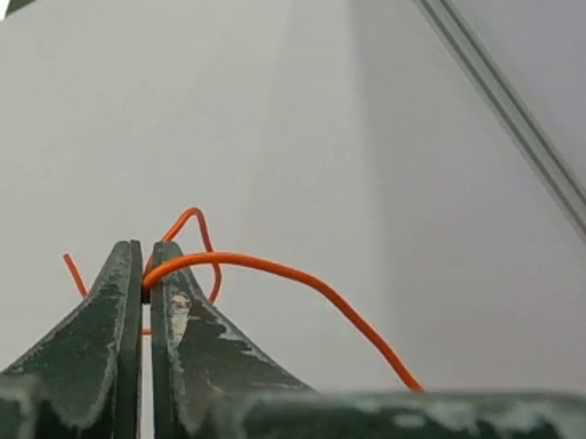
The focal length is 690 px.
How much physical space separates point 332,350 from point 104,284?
0.736 metres

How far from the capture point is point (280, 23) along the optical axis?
2.864 feet

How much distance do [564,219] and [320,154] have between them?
391mm

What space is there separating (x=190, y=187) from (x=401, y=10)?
41.6 cm

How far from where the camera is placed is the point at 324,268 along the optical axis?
841mm

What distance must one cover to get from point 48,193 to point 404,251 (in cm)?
44.6

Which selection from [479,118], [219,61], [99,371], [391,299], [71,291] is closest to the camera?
[99,371]

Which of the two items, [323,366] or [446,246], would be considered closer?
[323,366]

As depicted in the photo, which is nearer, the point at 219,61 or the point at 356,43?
the point at 219,61

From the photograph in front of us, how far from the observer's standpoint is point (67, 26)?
73.1cm

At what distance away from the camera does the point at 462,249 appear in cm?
94.8

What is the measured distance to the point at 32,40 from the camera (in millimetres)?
708

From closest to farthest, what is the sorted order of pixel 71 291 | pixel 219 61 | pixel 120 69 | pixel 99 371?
pixel 99 371 < pixel 71 291 < pixel 120 69 < pixel 219 61

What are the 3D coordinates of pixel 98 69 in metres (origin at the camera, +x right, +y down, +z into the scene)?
(-0.218, -0.168, 0.740)

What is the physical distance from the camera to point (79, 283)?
69.1 cm

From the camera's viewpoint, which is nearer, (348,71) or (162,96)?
(162,96)

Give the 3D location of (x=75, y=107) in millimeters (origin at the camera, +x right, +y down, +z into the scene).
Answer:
(-237, -121, 720)

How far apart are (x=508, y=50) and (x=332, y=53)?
0.246 meters

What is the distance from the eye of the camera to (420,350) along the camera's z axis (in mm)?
888

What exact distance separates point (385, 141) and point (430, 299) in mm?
205

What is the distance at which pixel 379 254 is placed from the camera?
34.78 inches

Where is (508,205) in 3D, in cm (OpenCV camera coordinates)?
(28.2, -2.2, 100.2)

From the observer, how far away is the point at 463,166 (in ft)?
3.198
